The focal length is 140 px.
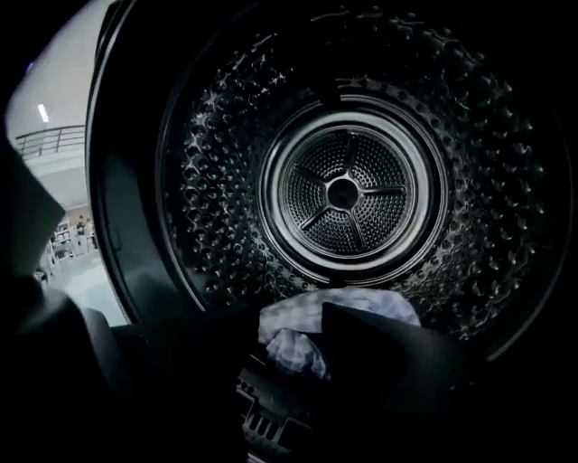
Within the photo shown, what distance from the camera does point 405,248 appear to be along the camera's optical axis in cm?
35.8

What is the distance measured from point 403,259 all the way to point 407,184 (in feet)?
0.783

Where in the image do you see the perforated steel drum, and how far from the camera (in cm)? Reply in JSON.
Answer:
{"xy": [344, 189], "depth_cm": 41.9}

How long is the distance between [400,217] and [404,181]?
116 mm

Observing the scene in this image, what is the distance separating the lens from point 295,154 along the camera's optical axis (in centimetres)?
41.4

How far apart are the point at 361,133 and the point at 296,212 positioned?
0.340 metres

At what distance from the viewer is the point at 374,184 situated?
0.384m

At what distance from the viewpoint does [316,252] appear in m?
0.472

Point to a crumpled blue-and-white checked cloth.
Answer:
(298, 330)

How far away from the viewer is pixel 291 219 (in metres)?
0.472

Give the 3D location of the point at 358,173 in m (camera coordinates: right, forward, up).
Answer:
(0.227, 0.392, 0.208)

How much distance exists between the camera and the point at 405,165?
32.0 centimetres

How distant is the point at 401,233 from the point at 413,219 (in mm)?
59

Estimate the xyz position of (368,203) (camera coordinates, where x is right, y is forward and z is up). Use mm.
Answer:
(261, 403, 108)

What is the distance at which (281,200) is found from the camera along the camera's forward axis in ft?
1.509

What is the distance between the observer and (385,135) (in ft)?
1.025
